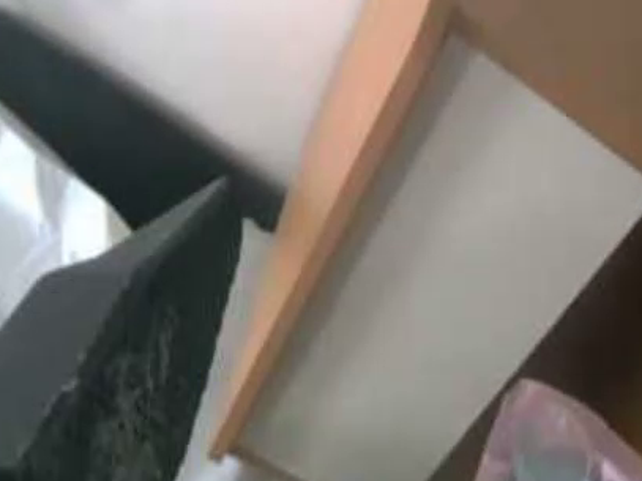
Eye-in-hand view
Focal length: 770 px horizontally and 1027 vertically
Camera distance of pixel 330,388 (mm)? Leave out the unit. 592
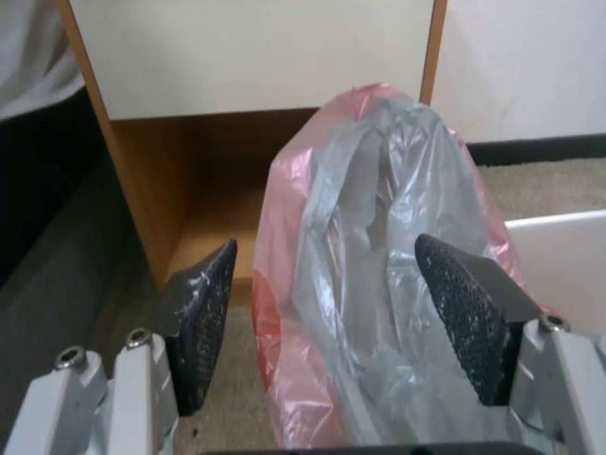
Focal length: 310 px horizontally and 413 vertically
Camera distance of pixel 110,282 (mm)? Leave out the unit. 562
